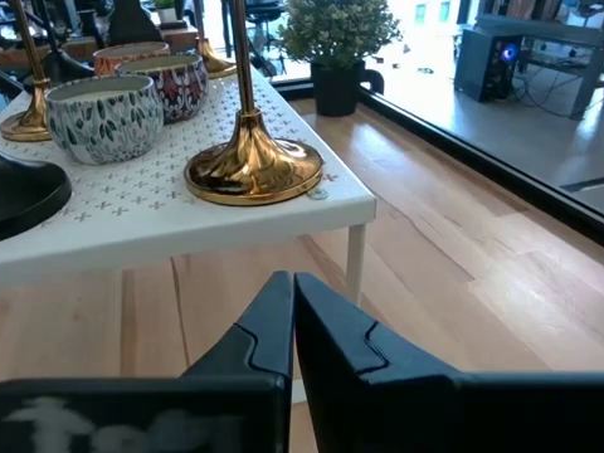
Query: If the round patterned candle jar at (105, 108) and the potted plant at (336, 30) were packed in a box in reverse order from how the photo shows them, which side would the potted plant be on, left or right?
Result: left
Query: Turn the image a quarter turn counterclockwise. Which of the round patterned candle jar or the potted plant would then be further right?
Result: the round patterned candle jar
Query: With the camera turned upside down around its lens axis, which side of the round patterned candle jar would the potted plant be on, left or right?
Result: left
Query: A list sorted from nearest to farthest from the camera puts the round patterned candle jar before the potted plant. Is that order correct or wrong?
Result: correct
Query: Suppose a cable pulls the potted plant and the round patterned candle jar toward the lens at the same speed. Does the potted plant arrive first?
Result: no
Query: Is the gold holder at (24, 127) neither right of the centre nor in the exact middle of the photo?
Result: yes
